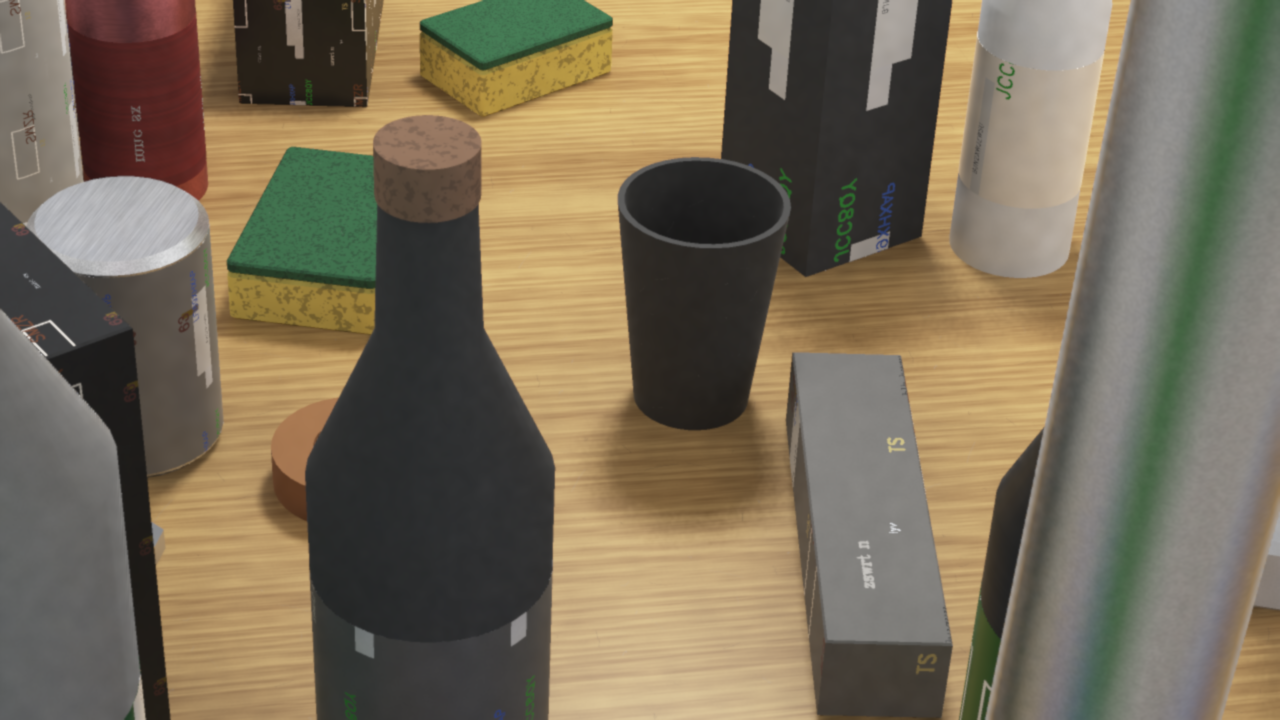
1. Estimate depth: the cup at pixel [698, 286]. (in centimetres) Round it. Digits only.
100
2. Tell me how far into the scene the bottle at pixel [430, 473] sits, measured from the camera. (in centimetres) Round it. Digits only.
69
3. Could you tell me how far apart the sponge at pixel [514, 50] and the box at pixel [865, 539] really are (centimetres)? Round it. Digits only.
43
4. Pixel [739, 700] to the bottle at pixel [430, 473], how far (centimetres)? Round it. Digits only.
27
5. What's the range from the camera to the box at pixel [865, 539] (centimetres)? Round it. Digits only.
94
6. Looking at this photo, what's the depth of pixel [385, 157] (centimetres)? Round it. Digits only.
65
7. Tell me the distance between the cup at pixel [698, 286] and pixel [593, 128]. (in centimetres) Round it. Digits only.
29
8. Give the 3D distance separating pixel [289, 518] and pixel [831, 406]. (in centimetres) Round it. Digits only.
23
